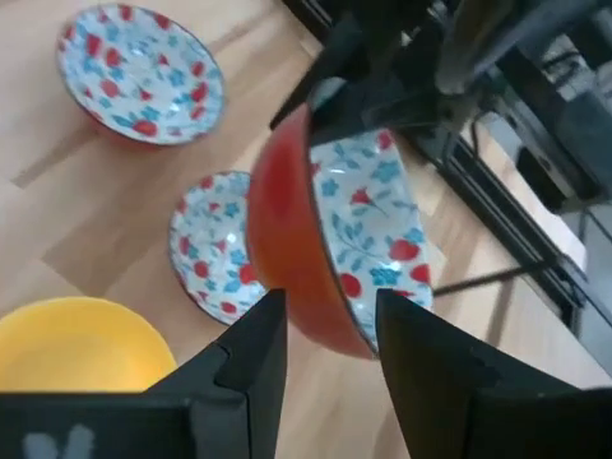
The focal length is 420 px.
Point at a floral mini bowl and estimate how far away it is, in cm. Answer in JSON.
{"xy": [357, 198], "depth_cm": 21.6}
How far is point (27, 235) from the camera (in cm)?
27.8
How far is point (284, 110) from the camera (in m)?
0.17
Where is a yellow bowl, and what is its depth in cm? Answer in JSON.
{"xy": [70, 344], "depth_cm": 26.4}
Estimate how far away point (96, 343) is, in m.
0.27
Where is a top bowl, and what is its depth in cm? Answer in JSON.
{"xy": [139, 68], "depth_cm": 34.6}
